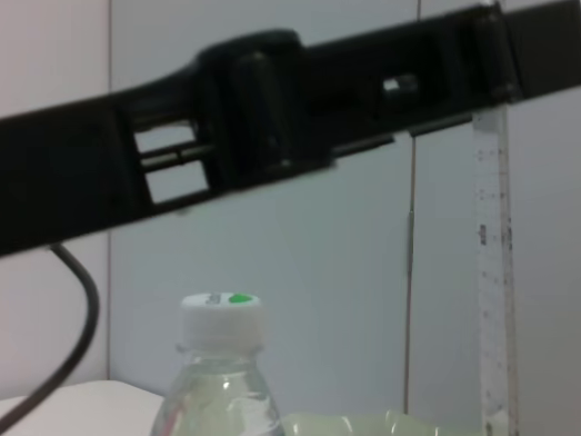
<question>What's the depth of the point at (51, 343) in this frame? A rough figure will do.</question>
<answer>About 0.75m.</answer>
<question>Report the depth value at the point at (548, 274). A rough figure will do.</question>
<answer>About 0.45m.</answer>
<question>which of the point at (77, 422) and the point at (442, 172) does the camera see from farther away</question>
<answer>The point at (77, 422).</answer>
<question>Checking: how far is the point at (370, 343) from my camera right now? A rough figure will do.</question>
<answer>About 0.54m.</answer>
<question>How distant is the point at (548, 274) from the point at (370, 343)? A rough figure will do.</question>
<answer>About 0.16m.</answer>
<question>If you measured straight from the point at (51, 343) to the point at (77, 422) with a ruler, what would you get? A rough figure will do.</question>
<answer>About 0.13m.</answer>
